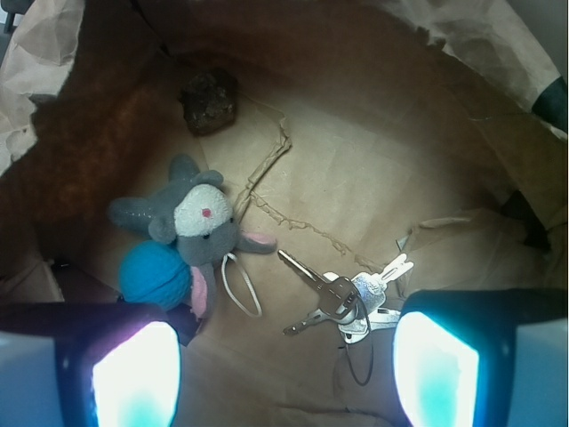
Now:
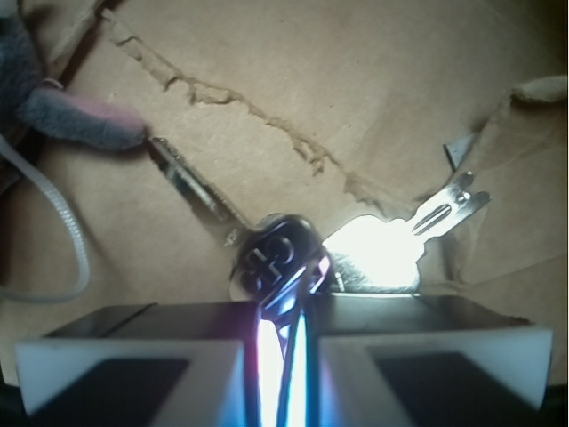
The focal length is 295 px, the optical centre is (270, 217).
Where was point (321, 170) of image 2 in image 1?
[344, 254]
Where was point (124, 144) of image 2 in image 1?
[268, 250]
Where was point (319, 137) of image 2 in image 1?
[343, 240]
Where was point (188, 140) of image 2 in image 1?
[290, 244]
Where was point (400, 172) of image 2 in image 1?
[377, 252]
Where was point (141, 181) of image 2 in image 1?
[272, 262]
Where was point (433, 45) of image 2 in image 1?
[390, 197]
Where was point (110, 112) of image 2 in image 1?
[262, 238]
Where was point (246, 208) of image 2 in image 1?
[314, 270]
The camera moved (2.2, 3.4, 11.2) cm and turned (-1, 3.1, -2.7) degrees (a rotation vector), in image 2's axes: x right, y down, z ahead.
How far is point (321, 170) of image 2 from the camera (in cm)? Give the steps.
In image 1: (344, 254)
Lens distortion: small
Without the rotation = (344, 254) rotated by (1, -3.1, 2.7) degrees = (325, 251)
Parallax in y = 251 − 170 = 81 px
Pixels from centre = 251 − 217 = 34 px
Depth = (focal length × move down − pixels from centre × move ahead) ÷ parallax = (295 × 3.4 − 34 × 11.2) ÷ 81 = (1003 − 380.8) ÷ 81 = 622.2 ÷ 81 = 7.7 cm
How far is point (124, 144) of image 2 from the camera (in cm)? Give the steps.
In image 1: (268, 250)
Lens distortion: small
Without the rotation = (268, 250) rotated by (1, -3.1, 2.7) degrees = (251, 244)
Parallax in x = 251 − 124 = 127 px
Pixels from centre = 251 − 270 = -19 px
Depth = (focal length × move right − pixels from centre × move ahead) ÷ parallax = (295 × 2.2 − (-19) × 11.2) ÷ 127 = (649 − (-212.8)) ÷ 127 = 861.8 ÷ 127 = 6.8 cm
